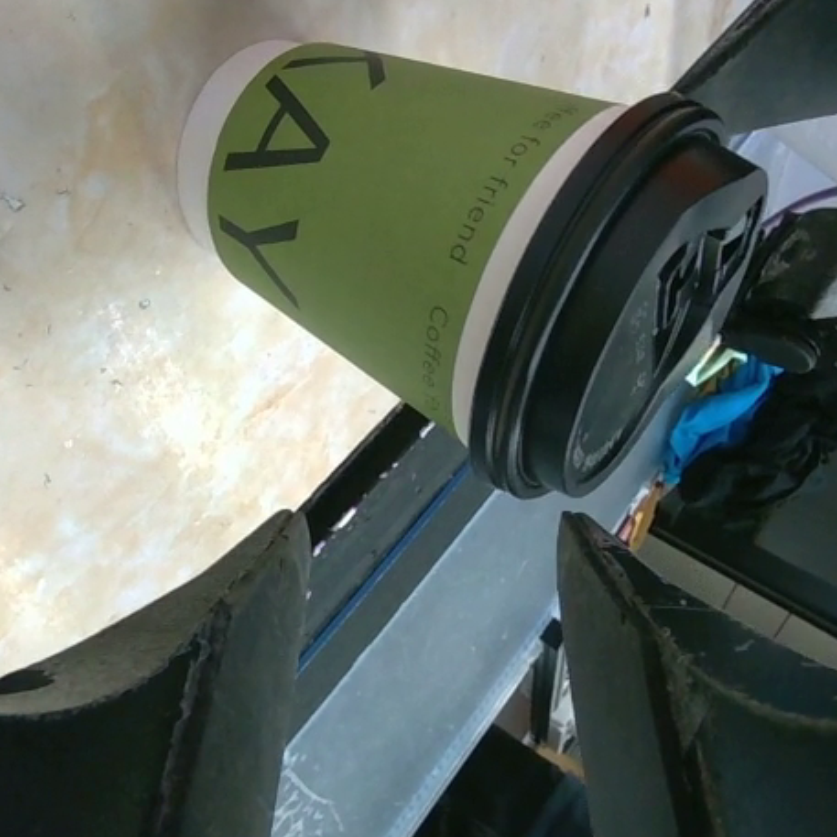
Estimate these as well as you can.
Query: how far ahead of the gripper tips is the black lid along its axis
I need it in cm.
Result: 2.4
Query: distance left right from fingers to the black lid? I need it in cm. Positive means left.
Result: -3.3
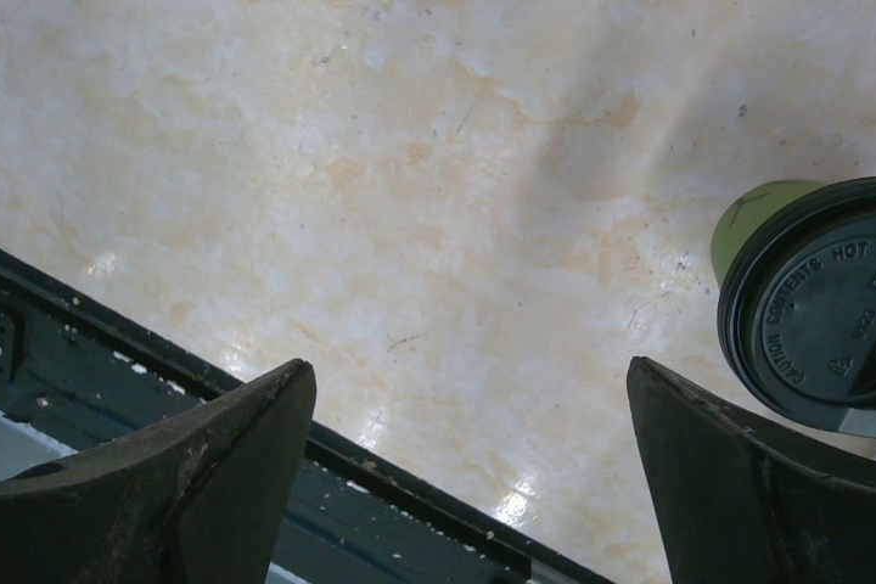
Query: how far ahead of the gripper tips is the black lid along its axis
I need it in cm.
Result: 2.1
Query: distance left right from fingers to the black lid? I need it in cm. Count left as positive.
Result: -12.6
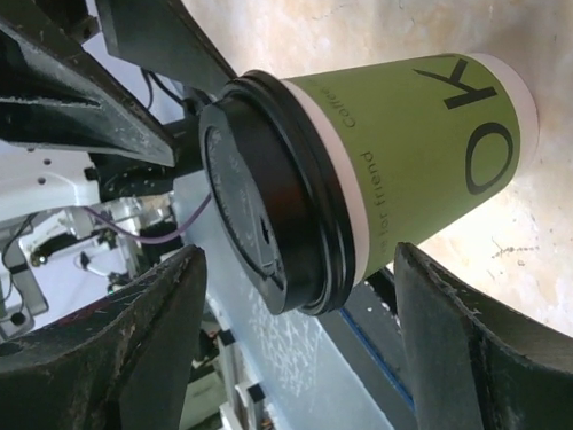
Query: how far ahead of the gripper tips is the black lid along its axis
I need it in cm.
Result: 1.2
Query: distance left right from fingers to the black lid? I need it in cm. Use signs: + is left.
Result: 0.7
